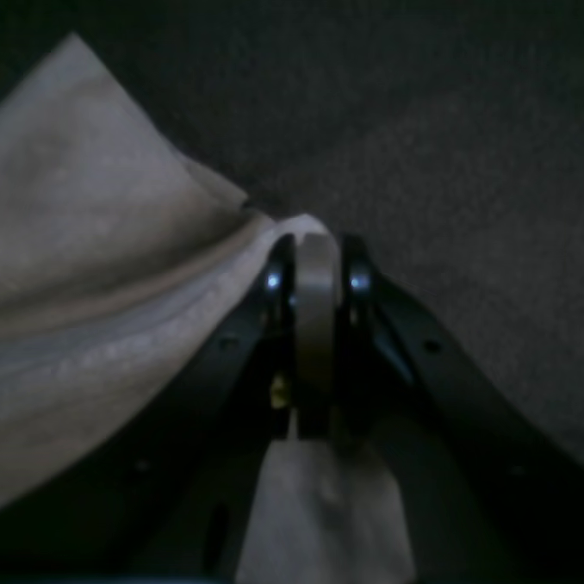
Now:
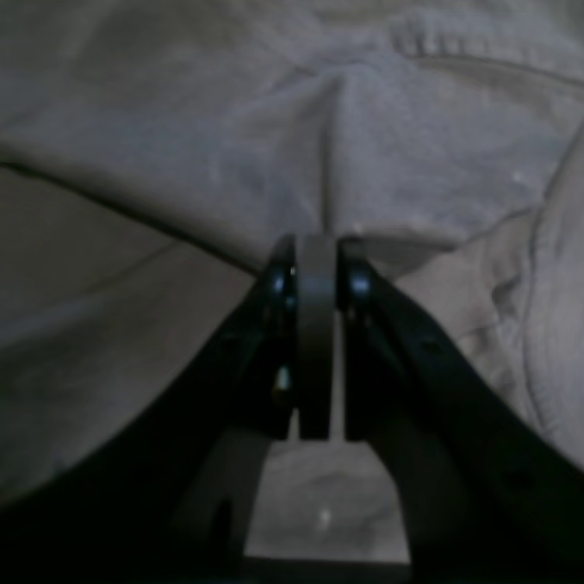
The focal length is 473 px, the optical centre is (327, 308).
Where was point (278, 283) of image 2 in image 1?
on the gripper
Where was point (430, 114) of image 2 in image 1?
out of view
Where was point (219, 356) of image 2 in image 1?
on the gripper
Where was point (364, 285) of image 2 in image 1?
on the gripper
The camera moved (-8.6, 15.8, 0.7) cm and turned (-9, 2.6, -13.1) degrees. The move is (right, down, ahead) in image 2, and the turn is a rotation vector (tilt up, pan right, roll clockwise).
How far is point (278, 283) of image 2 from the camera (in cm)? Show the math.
Match in image 1: it moves with the camera, so can't triangulate
Depth ~ 9.4 cm
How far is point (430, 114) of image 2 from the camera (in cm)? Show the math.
Match in image 1: out of view, so can't triangulate
Depth ~ 16.8 cm
